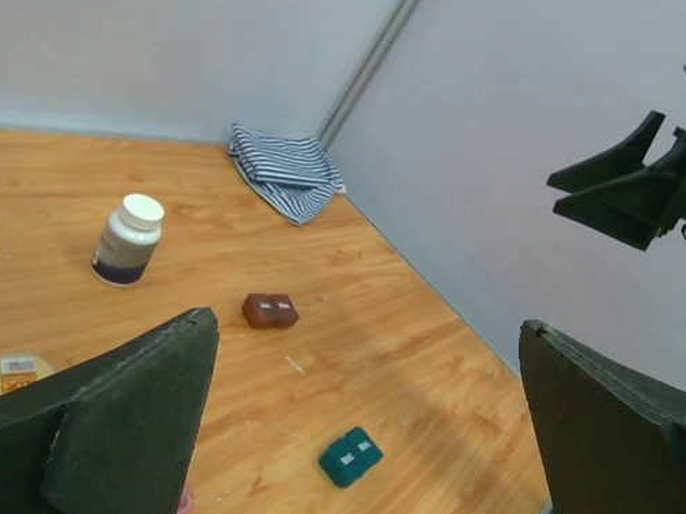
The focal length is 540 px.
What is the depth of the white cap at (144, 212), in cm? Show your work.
Actual size ≈ 3.6 cm
Edges: (123, 203), (160, 220)
Size in the image = √((160 − 123)² + (220 − 203)²) = 41 px
Distance = focal length × actual size ÷ size in the image = 540 × 3.6 ÷ 41 = 47.4 cm
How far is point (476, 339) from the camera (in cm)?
86.3
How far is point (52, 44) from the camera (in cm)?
61.3
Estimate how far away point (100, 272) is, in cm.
52.2
